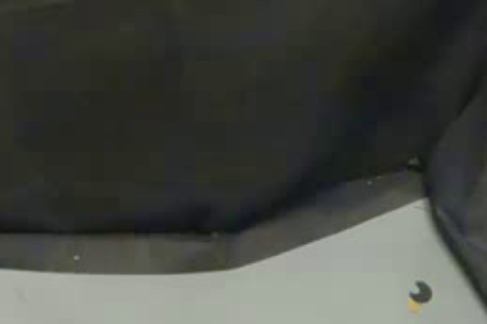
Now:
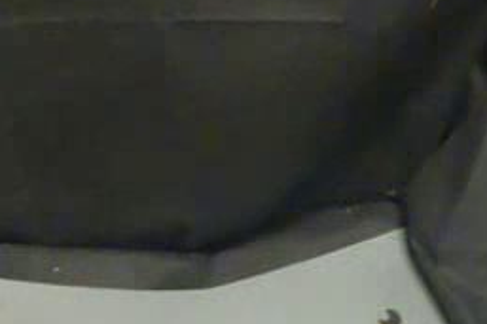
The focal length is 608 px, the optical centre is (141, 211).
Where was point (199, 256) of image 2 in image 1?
[221, 237]
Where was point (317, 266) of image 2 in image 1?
[341, 240]
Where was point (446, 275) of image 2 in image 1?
[474, 245]
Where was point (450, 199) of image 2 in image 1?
[474, 167]
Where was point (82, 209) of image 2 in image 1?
[99, 196]
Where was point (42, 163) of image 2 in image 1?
[56, 151]
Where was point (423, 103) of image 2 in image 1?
[442, 71]
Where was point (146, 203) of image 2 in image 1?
[165, 187]
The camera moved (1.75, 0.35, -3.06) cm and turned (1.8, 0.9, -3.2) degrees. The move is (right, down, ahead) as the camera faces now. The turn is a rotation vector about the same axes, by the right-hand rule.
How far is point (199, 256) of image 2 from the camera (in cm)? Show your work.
Match in image 1: (221, 237)
Lens distortion: too large to triangulate
Depth ~ 115.6 cm
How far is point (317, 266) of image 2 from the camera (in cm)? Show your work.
Match in image 1: (341, 240)
Lens distortion: too large to triangulate
Depth ~ 112.6 cm
